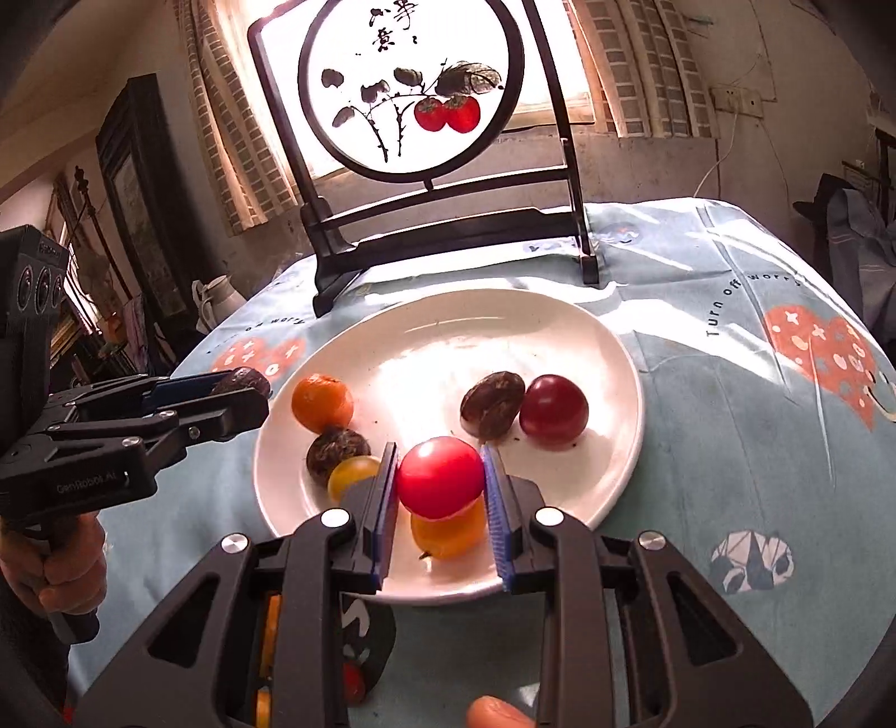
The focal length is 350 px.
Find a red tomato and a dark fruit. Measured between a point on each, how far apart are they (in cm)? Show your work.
Red tomato: pixel (555, 405), depth ≈ 17.2 cm
Dark fruit: pixel (490, 407), depth ≈ 18.3 cm
Gap across the image ≈ 3.3 cm
Depth gap = 18.3 − 17.2 = 1.1 cm
Distance = √(gap across the image² + depth gap²) = √(3.3² + 1.1²) = 3.5 cm
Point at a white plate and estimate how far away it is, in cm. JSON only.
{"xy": [409, 362], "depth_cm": 28.8}
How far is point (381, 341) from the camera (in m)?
0.307
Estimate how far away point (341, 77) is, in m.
0.302
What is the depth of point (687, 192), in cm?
71.8
